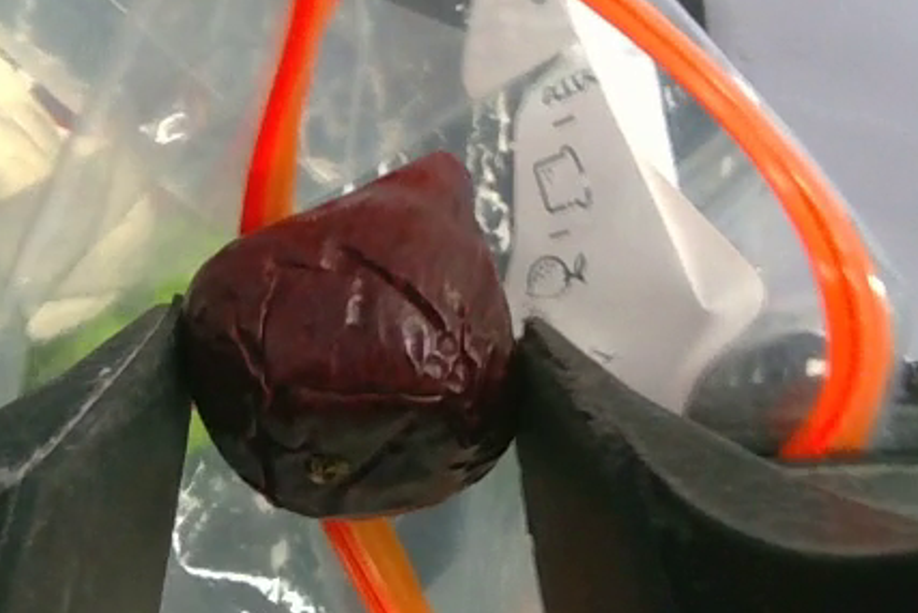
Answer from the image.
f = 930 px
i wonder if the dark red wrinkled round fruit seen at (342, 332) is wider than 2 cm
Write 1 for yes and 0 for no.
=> 1
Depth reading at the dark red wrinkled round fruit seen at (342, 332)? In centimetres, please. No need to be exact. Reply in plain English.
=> The dark red wrinkled round fruit seen at (342, 332) has a depth from the camera of 12 cm.
